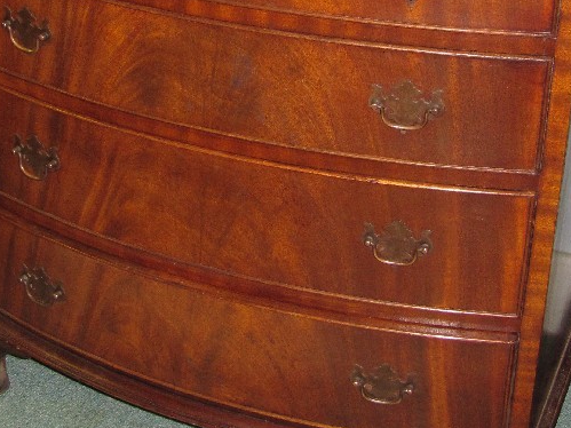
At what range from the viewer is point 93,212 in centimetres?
149

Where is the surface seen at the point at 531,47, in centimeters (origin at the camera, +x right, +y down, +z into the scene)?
(27, -18, 117)

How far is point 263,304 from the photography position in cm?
144

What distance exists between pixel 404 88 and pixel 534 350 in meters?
0.39

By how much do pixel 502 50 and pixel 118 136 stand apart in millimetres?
514

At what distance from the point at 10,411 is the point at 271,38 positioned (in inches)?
35.1

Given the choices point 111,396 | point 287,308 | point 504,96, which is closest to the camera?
point 504,96

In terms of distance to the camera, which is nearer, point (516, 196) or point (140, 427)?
point (516, 196)

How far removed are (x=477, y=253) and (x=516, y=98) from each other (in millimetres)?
210

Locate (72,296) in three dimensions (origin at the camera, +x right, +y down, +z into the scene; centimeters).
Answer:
(-31, 12, 160)

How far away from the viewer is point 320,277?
139 centimetres

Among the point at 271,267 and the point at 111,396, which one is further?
the point at 111,396

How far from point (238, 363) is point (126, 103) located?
1.29ft

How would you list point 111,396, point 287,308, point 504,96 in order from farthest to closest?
point 111,396
point 287,308
point 504,96

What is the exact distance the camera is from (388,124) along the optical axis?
1.25m

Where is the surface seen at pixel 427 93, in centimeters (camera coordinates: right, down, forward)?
(16, -14, 122)

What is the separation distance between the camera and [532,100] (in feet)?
3.94

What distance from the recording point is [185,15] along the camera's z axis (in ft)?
4.17

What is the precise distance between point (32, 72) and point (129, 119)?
16 cm

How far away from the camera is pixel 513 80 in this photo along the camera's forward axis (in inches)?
46.9

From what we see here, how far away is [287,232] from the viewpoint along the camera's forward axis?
1.37 m

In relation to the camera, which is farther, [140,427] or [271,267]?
[140,427]

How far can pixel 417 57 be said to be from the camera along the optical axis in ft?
3.93
